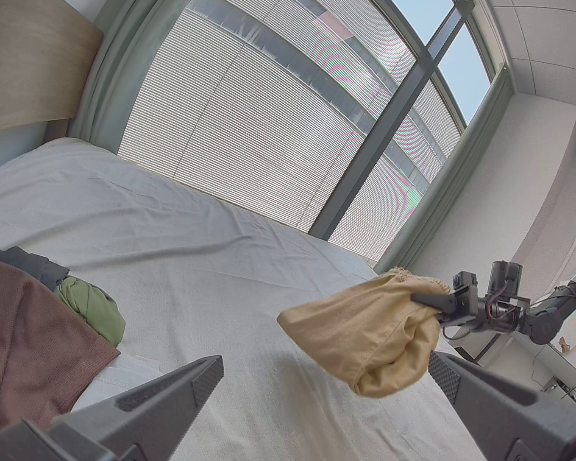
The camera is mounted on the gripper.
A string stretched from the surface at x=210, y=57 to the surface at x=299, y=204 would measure 1.01 meters.
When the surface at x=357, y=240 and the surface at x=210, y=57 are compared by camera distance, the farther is the surface at x=357, y=240.
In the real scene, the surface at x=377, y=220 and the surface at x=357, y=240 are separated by 0.24 meters, point to point.
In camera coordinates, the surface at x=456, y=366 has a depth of 0.06 meters.
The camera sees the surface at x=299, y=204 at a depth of 1.50 meters.
